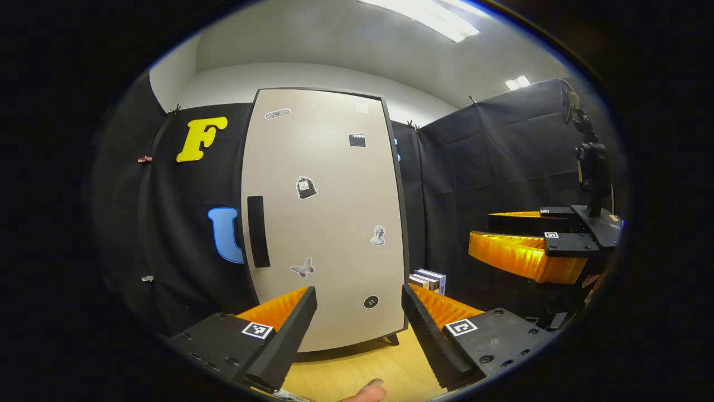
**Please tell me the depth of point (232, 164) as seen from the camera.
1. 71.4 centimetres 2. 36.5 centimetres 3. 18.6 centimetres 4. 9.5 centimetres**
1

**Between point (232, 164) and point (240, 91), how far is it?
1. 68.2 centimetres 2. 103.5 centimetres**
1

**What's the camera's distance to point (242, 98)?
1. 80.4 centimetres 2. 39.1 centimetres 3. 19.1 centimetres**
1

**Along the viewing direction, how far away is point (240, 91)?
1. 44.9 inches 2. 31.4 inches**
2

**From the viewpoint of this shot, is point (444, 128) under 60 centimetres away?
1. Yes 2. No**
2

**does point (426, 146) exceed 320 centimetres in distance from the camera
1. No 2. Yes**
1

